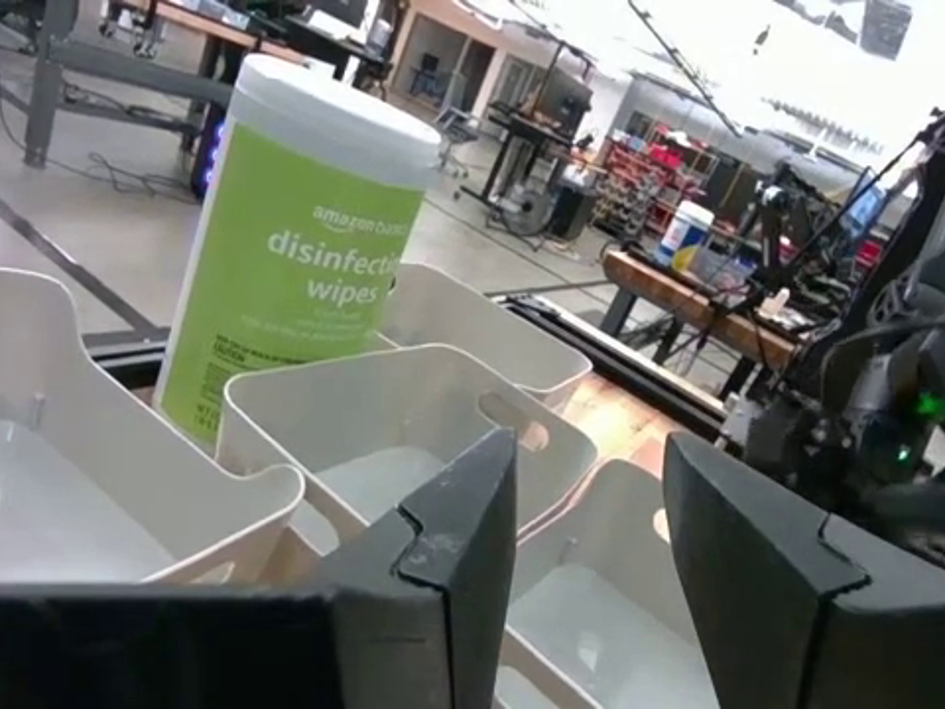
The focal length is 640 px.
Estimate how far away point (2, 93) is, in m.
2.896
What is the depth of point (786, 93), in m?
4.619
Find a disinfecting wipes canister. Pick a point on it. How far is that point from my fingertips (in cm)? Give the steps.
Where the fingertips would meet: at (597, 471), depth ≈ 11.0 cm
Disinfecting wipes canister: at (325, 154), depth ≈ 29.6 cm
Ahead = object depth − fingertip depth = 29.6 − 11.0 = 18.6 cm
Right of the fingertips ≈ -10.9 cm
Down from the fingertips ≈ -11.5 cm
Distance = √(ahead² + right² + down²) = √(18.6² + (-10.9)² + (-11.5)²) = 24.4 cm
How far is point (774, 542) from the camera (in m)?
0.069
